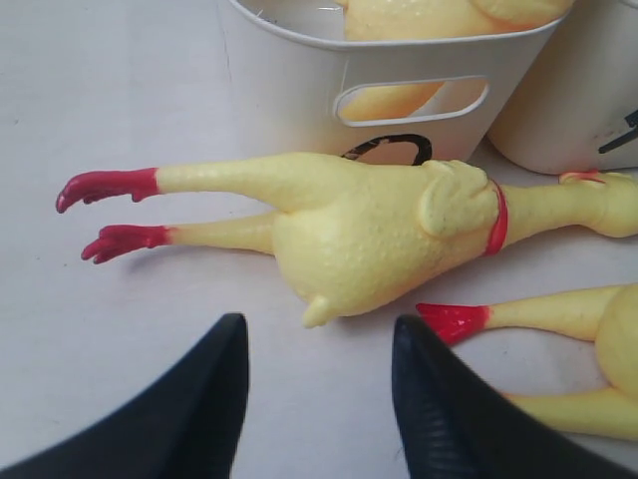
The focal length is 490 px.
Input: How long would a straight line from the spot at pixel column 33, row 152 to the spot at pixel column 501, row 373 be?
1. 33.0 cm
2. 68.7 cm
3. 298.3 cm
4. 143.2 cm
Output: 1.
Input: How long would a straight line from the spot at pixel column 185, row 147 to the spot at pixel column 357, row 299 be?
1. 6.3 cm
2. 18.4 cm
3. 10.7 cm
Output: 2.
Input: How long would a straight line from the spot at pixel column 158, row 185 to the spot at pixel column 371, row 162 be?
1. 22.3 cm
2. 6.3 cm
3. 11.8 cm
4. 3.3 cm
Output: 3.
Input: Estimate depth: the spot at pixel column 371, row 162.
1. 51.4 cm
2. 28.2 cm
Output: 2.
Input: Relative to the camera, is the spot at pixel column 158, row 185 farther off than the spot at pixel column 33, row 152?
1. Yes
2. No
Output: 2.
Input: Note to self: check how much farther the spot at pixel column 501, row 373 is from the camera than the spot at pixel column 357, row 299.
1. 8.3 cm
2. 4.3 cm
Output: 2.
Input: i need the depth for the spot at pixel column 33, row 85
1. 24.2 cm
2. 56.6 cm
3. 15.8 cm
4. 37.0 cm
Output: 4.
